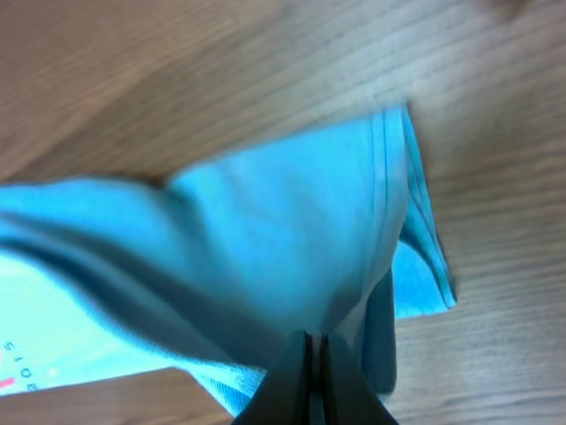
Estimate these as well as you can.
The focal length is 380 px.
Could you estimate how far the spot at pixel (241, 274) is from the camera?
Roughly 11.4 inches.

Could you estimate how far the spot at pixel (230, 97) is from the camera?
Roughly 10.1 inches.

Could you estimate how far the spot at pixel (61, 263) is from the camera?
Roughly 13.2 inches.

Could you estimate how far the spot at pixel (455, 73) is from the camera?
Roughly 8.1 inches.

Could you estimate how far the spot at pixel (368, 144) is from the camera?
Roughly 9.1 inches.

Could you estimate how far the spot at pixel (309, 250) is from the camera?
Roughly 10.5 inches.

